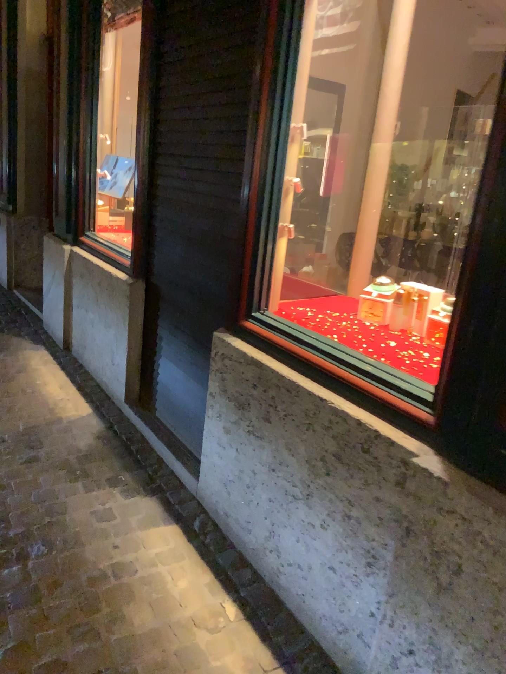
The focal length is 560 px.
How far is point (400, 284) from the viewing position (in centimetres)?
204

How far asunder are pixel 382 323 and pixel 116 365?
1.71m

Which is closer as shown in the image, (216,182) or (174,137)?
(216,182)

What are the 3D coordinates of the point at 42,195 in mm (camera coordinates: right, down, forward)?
(-1562, -1004, 4168)

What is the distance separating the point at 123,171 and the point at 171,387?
1.64 meters

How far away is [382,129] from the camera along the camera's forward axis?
90.0 inches

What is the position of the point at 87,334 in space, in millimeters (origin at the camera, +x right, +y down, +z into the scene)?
(-1020, 30, 3461)

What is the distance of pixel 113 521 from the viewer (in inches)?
85.1

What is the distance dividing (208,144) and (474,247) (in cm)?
139

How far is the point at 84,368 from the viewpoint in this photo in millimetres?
3527

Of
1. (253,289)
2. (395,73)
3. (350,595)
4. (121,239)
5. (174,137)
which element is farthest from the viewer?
(121,239)

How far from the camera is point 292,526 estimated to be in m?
1.80

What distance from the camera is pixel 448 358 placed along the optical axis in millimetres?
1294

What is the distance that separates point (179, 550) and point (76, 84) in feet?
9.61

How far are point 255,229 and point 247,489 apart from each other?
937 millimetres

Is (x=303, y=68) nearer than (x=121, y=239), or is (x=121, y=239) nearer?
(x=303, y=68)

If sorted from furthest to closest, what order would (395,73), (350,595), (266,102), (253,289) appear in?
1. (395,73)
2. (253,289)
3. (266,102)
4. (350,595)

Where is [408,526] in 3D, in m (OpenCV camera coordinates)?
(0.37, 0.47, 1.34)

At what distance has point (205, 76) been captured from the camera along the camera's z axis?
2.30 m

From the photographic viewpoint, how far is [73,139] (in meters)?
3.68

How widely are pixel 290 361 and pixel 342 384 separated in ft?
0.82

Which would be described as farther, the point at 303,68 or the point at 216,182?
the point at 216,182

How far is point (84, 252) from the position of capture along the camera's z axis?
341 cm
